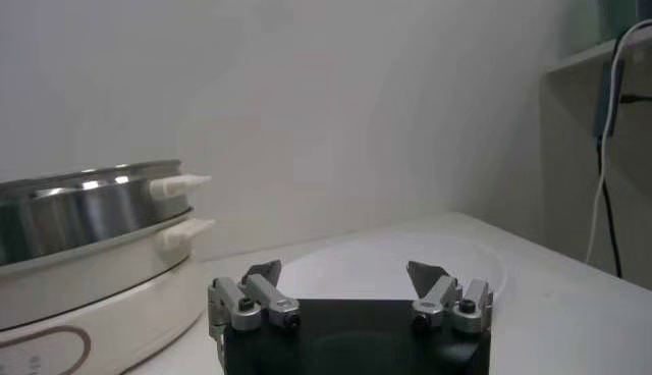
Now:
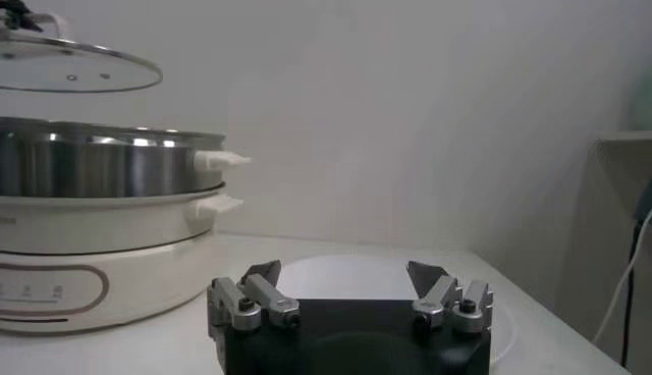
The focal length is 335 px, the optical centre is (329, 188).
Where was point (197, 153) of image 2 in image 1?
[151, 182]
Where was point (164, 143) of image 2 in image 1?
[116, 180]
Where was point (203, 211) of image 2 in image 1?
[172, 239]
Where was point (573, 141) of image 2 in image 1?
[521, 79]
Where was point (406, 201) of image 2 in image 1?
[381, 177]
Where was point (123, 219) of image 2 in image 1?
[92, 268]
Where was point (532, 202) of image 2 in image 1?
[499, 147]
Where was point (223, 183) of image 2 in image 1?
[190, 208]
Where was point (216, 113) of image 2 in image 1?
[171, 141]
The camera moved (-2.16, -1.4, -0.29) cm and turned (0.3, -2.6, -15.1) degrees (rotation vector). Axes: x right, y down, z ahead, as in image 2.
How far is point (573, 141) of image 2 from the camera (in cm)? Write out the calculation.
Same point in image 1: (521, 79)
Lens distortion: small
With the camera's turn undone = (521, 79) rotated by (-0.3, 2.6, 15.1) degrees = (564, 135)
Parallax in x = 564 - 573 = -9 px, too small to triangulate
Depth ≈ 78.0 cm
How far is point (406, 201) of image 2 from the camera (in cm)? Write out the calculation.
Same point in image 1: (381, 177)
Lens distortion: small
With the camera's turn undone = (381, 177) rotated by (-0.3, 2.6, 15.1) degrees = (397, 195)
Parallax in x = 397 - 406 = -9 px, too small to triangulate
Depth ≈ 78.8 cm
